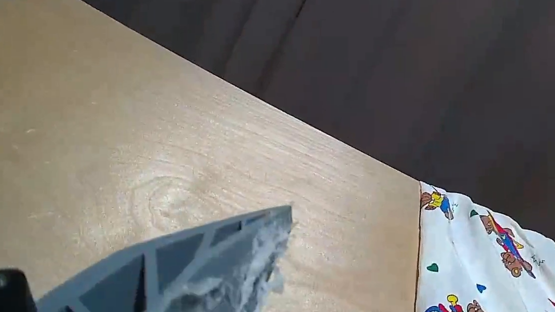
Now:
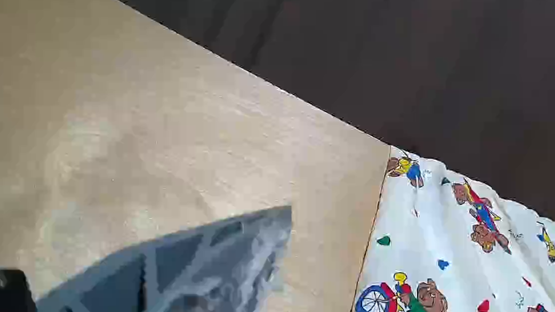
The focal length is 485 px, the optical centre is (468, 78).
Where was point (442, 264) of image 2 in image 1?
[480, 288]
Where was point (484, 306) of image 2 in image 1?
out of view
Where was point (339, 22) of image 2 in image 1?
[344, 61]
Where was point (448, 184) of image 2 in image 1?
[477, 216]
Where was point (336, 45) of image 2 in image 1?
[340, 82]
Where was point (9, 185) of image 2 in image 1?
[107, 225]
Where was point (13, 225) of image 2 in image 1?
hidden
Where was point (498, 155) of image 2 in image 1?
[497, 187]
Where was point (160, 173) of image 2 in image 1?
[236, 210]
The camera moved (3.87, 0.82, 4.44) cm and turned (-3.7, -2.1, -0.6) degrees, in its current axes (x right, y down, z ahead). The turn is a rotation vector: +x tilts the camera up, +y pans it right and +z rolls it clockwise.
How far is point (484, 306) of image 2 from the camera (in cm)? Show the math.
Match in image 1: out of view, so can't triangulate
Depth ~ 30.9 cm
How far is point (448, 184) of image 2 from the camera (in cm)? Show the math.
Match in image 1: (477, 216)
Lens distortion: small
With the camera's turn undone = (477, 216) rotated by (3.7, 2.1, 0.6) degrees = (493, 183)
Parallax in x = 493 - 448 = 45 px
Pixels from centre = 493 - 468 = 25 px
Depth = (focal length * move right - pixels from centre * move ahead) / parallax = (485 * 3.87 - 25 * 4.44) / 45 = (1876.95 - 111) / 45 = 1765.95 / 45 = 39.2 cm
